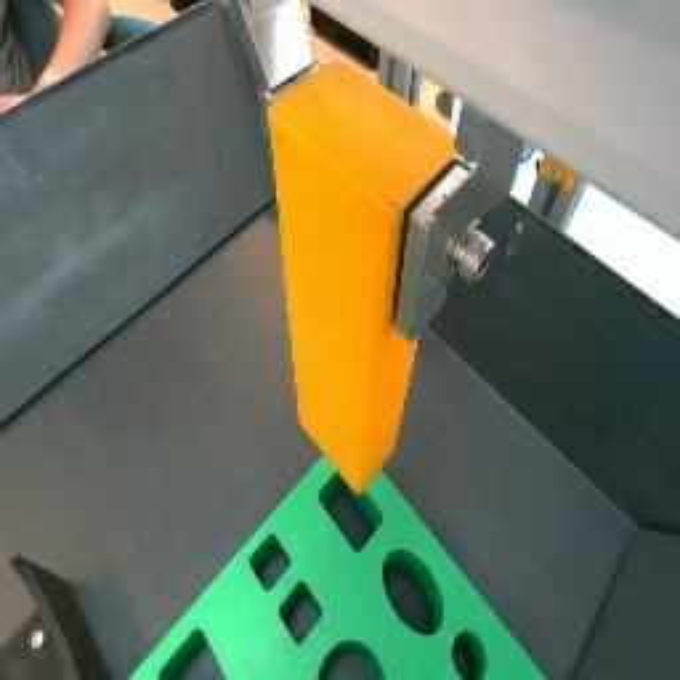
- the point at (346, 139) depth from viewpoint (metres): 0.121
- camera range to the block at (341, 296) (metres): 0.144
- depth reading for the point at (312, 543) (metres): 0.349
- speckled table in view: false
